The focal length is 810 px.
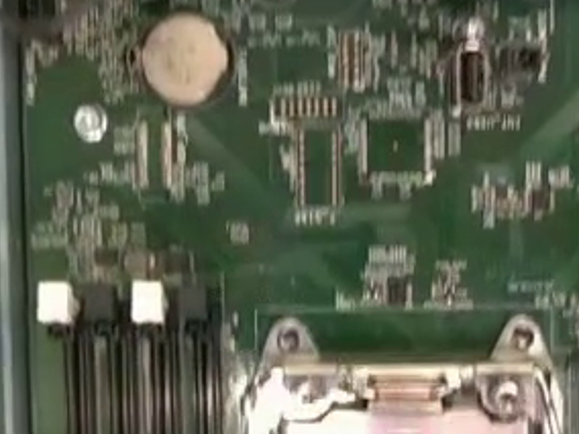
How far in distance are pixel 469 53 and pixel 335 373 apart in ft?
0.26

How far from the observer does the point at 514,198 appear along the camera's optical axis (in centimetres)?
18.8

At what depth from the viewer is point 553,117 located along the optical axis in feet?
0.61

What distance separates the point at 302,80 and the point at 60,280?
0.07 meters

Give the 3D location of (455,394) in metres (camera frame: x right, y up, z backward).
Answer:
(0.039, -0.041, -0.188)

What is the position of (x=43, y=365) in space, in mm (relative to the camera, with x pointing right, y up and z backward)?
(-58, -35, -200)

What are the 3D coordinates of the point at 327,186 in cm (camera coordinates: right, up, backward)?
(0.9, 0.7, -19.2)

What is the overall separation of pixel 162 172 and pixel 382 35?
6.1cm

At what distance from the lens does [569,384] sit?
0.623ft

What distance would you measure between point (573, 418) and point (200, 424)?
0.292ft

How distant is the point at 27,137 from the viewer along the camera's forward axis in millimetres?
197

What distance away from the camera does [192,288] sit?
182 mm

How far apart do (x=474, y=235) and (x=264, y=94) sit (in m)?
0.06

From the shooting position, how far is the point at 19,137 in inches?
7.78

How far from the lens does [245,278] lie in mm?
196

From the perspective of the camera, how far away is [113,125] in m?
0.20

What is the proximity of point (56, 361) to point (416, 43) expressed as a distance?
0.11 m

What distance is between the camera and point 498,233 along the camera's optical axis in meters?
0.19
